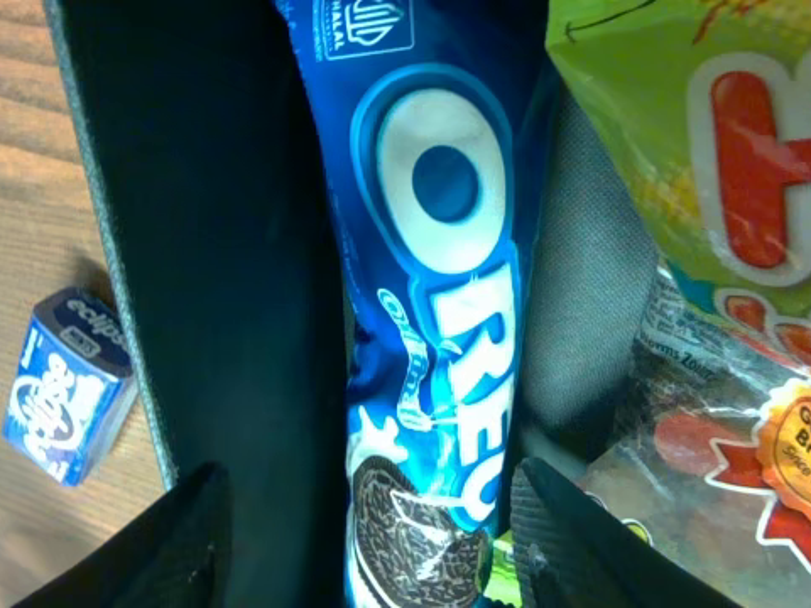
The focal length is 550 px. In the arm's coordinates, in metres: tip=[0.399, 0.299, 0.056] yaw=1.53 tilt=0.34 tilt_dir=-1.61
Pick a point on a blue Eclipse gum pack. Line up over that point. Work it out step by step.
Blue Eclipse gum pack: pixel (75, 387)
Spot straight below the gripper: (384, 462)
Error right in the picture ≈ -0.119 m
Error up in the picture ≈ -0.031 m (measured in the arm's xy plane; from this camera angle, the point appears above the landing spot)
Picture right, in the arm's axes = (cos(yaw), sin(yaw)) = (cos(1.53), sin(1.53)) = (0.041, 0.999)
Picture up, in the arm's axes = (-sin(yaw), cos(yaw)) = (-0.999, 0.041)
Move = error right × picture right + error up × picture up = -0.119 × (0.041, 0.999) + (-0.031) × (-0.999, 0.041) = (0.026, -0.120) m
Target = tip + move = (0.399, 0.299) + (0.026, -0.120) = (0.425, 0.179) m
Distance to move = √(0.026² + (-0.120)²) = 0.123 m
Already lined up (within 0.02 m)? 0.123 ≥ 0.02, so no
